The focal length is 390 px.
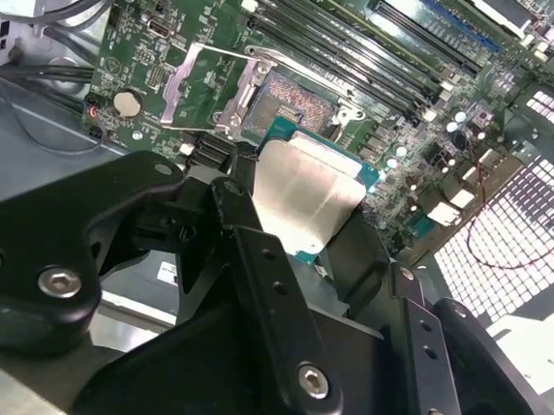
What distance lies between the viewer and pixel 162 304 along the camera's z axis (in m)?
0.219

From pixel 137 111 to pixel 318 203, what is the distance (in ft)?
0.673

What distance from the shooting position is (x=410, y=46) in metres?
0.268

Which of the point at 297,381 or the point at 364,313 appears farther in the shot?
the point at 364,313

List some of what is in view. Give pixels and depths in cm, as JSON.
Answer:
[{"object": "cpu cover", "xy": [199, 80], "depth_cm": 28.6}]

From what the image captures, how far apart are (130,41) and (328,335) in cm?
26.4

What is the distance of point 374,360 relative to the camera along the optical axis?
83 millimetres

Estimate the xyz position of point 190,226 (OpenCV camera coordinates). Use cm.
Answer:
(-2.4, 0.5, 10.5)

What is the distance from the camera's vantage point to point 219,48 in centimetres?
27.4

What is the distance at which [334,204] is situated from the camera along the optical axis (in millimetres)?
147

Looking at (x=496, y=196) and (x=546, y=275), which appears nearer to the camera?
(x=546, y=275)

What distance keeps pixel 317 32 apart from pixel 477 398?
23.9 centimetres

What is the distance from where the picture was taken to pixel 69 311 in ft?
0.181

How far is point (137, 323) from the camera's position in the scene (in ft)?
0.703

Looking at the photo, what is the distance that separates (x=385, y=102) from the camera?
0.954 ft

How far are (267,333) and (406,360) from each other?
0.033 metres

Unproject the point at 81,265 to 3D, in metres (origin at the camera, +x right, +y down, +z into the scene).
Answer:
(-0.032, 0.010, 0.063)

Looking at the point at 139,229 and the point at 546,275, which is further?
the point at 546,275
